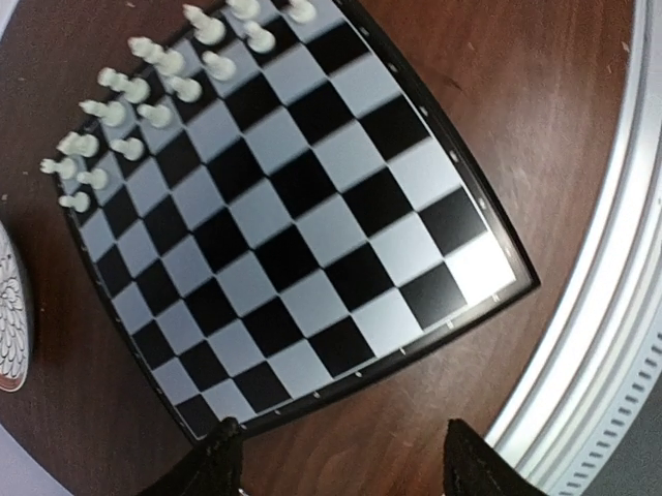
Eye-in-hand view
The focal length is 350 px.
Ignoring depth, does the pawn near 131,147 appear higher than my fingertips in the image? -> Yes
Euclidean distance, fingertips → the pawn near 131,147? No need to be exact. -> About 23 cm
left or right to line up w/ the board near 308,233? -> Left
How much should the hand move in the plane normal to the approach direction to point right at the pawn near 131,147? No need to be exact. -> Left 15 cm, then up 7 cm
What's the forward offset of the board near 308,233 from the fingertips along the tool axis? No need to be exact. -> About 13 cm
